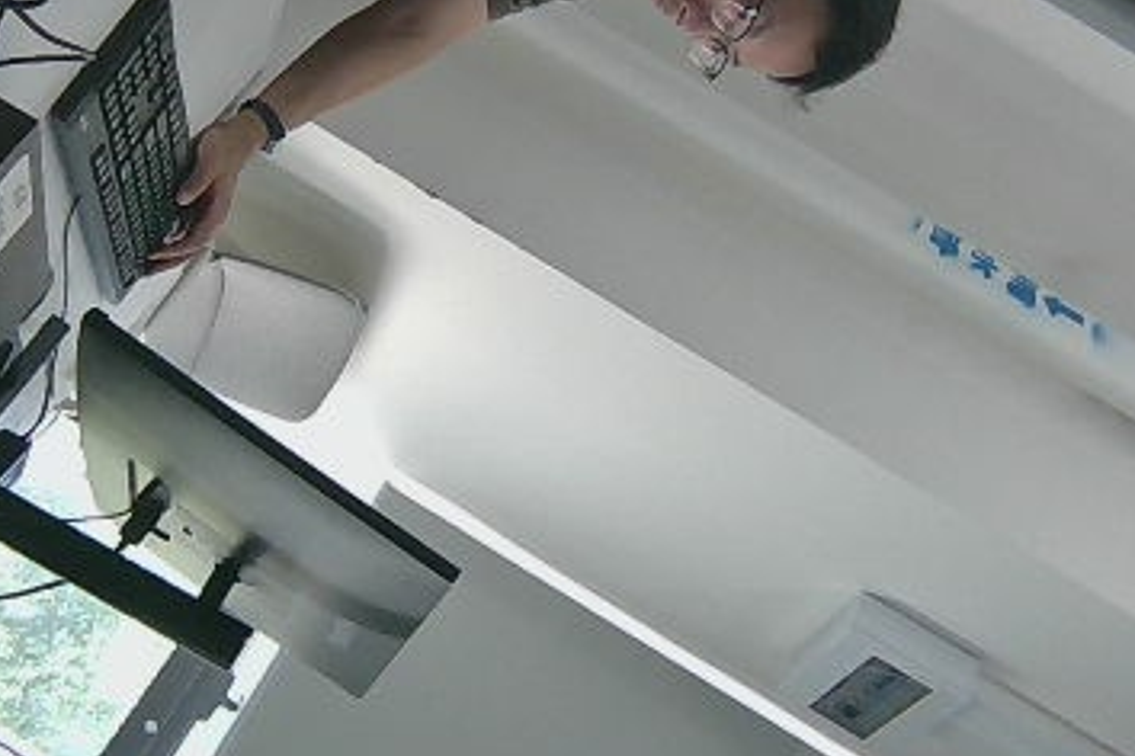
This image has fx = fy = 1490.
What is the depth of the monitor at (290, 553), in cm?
115.1
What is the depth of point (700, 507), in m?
2.654
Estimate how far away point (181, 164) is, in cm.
146.3
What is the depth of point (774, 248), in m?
2.546
